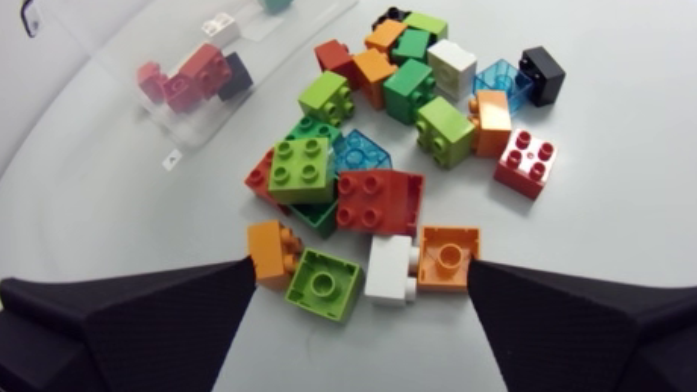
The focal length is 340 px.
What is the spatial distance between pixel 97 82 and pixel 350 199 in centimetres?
43.0

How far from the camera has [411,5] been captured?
29.6cm

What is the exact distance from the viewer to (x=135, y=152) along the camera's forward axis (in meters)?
0.279

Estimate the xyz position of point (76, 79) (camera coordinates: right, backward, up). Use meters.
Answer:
(-0.438, -0.398, 0.178)

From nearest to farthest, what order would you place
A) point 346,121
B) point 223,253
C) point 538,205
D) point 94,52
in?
1. point 94,52
2. point 538,205
3. point 223,253
4. point 346,121

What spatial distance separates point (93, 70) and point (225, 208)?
0.397 metres

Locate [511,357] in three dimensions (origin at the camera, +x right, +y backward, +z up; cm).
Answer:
(4.1, -7.4, -4.2)

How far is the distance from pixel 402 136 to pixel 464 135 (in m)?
0.052

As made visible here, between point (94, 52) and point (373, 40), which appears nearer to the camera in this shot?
point (94, 52)

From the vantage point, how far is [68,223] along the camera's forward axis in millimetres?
262

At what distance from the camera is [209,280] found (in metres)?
0.078

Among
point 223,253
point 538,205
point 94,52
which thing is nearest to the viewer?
point 94,52

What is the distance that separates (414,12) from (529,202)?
0.556 feet

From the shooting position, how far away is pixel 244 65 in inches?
9.84

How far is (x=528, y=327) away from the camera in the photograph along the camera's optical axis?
0.221ft

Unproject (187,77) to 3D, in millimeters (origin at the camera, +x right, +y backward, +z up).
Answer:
(-113, -211, 81)

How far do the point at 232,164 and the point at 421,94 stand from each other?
14.5 cm

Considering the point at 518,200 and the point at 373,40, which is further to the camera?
the point at 373,40

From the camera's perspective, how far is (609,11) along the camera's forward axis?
25.5 centimetres

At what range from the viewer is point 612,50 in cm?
23.0

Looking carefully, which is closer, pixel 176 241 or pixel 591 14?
pixel 176 241

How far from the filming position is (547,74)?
0.634 ft

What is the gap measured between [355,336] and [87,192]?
29.3 centimetres
